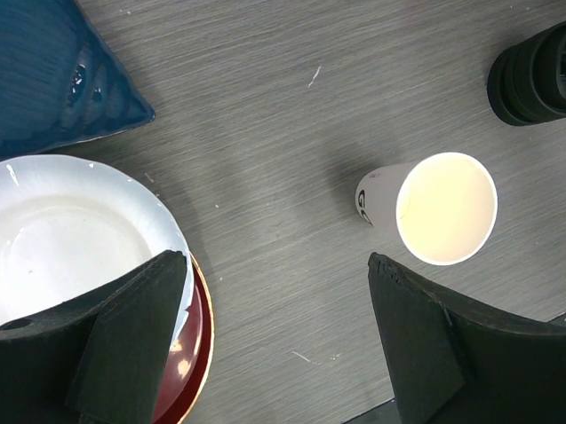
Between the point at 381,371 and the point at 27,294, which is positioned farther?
the point at 381,371

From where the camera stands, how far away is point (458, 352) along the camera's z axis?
2.91 inches

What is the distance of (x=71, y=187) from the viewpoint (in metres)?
0.283

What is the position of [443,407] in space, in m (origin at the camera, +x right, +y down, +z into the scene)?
(0.038, 0.046, 0.081)

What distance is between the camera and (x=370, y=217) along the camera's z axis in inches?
12.69

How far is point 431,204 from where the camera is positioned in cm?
33.4

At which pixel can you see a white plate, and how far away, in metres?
(60, 230), 0.301 metres

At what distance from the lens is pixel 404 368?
0.105 metres

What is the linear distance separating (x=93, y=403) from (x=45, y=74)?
0.997ft

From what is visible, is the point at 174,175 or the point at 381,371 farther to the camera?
the point at 381,371

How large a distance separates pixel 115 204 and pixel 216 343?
0.171m

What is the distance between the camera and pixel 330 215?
0.363 metres

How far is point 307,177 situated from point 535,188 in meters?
0.281

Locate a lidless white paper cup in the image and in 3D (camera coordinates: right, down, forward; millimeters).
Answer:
(447,208), at (147, -4, 310)

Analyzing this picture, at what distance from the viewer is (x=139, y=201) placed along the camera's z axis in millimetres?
288

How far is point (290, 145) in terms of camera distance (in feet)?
1.133

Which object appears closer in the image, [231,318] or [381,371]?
[231,318]

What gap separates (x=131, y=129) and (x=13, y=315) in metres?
0.190

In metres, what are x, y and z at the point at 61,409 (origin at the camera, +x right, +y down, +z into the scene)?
(-0.044, 0.039, 0.069)
